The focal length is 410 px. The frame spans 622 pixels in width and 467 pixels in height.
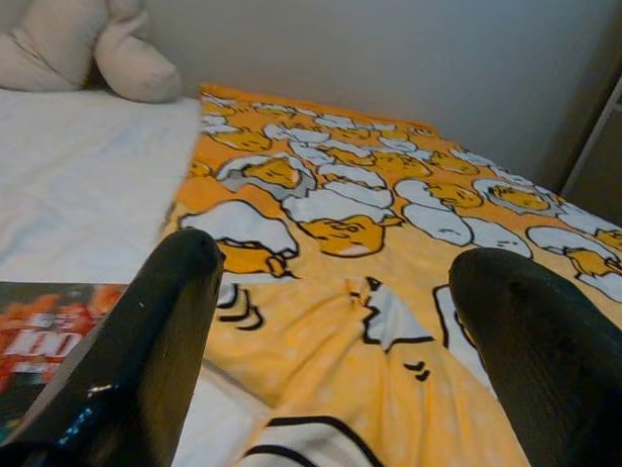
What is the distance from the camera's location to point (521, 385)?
7.7 centimetres

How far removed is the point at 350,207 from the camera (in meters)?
0.660

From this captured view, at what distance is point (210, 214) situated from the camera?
0.537m

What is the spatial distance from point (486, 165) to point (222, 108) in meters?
0.716

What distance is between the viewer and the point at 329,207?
0.644 metres

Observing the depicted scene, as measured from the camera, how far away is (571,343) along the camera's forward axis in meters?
0.065

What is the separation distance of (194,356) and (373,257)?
44.9 cm

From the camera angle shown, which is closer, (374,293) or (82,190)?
(374,293)

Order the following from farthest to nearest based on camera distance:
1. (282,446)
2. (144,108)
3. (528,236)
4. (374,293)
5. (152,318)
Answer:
1. (144,108)
2. (528,236)
3. (374,293)
4. (282,446)
5. (152,318)

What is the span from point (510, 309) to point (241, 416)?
0.255 meters

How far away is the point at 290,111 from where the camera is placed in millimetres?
1210

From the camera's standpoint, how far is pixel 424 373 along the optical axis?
31.1 centimetres

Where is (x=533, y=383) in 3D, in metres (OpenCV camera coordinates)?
(0.039, 0.026, 0.073)

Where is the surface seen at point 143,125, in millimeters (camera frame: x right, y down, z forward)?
(-357, -229, 869)

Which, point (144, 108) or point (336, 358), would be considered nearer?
point (336, 358)

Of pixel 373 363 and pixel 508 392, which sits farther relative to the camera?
pixel 373 363

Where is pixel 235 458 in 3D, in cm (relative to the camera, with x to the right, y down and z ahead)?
(-4.8, 14.3, 26.3)

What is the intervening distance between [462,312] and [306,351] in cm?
23.4

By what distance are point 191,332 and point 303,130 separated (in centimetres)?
100.6

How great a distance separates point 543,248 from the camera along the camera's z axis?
2.121 feet

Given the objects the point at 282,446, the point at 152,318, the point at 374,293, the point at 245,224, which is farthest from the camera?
the point at 245,224

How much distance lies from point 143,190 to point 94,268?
21.5cm

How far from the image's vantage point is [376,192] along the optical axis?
747 mm
